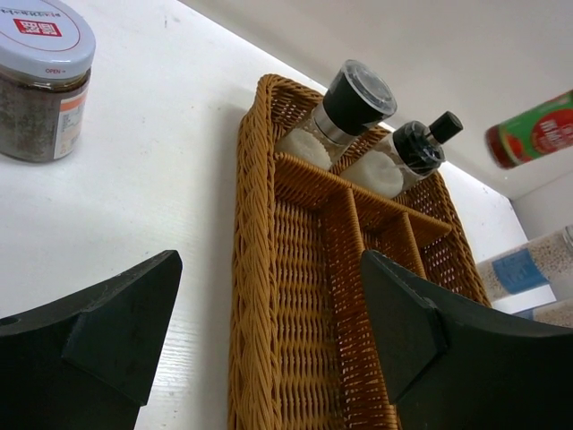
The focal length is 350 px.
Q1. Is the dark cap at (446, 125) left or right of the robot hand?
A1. Right

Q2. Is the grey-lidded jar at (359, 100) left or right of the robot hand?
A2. Right

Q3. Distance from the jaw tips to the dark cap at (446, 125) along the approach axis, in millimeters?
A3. 209 millimeters

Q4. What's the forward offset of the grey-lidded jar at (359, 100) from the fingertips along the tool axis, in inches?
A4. 7.0 inches

